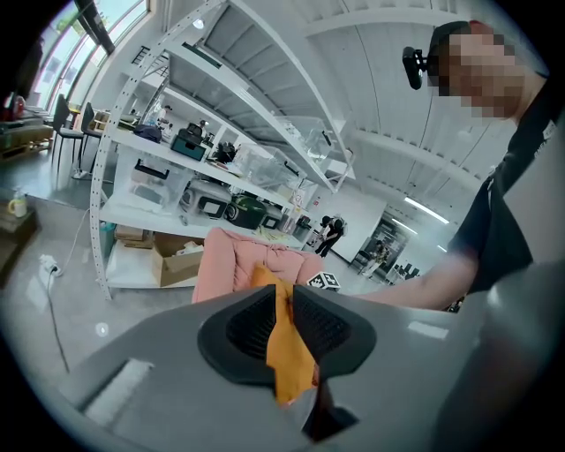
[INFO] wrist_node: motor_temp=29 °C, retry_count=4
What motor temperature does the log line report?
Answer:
29 °C
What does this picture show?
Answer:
It shows a wide, tilted view from a gripper camera of a bright workshop-like room, with dark gripper jaws around something orange, white shelving, a pink padded item and a person at the right.
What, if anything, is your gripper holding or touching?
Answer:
It seems to be holding a soft-looking orange item between its dark jaws.
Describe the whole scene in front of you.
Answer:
Dark gripper jaws are in the foreground with an orange, cloth-like item between them, and a pink padded item sits just beyond. Tall white metal shelves hold clear bins, boxes and dark equipment, with dark chairs near the windows on the left. A person in a dark cap with a blurred face is at the right, and other people are visible further back under a white ceiling.
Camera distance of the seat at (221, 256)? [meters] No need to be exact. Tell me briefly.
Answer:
The camera is 0.4 m from the seat at (221, 256).
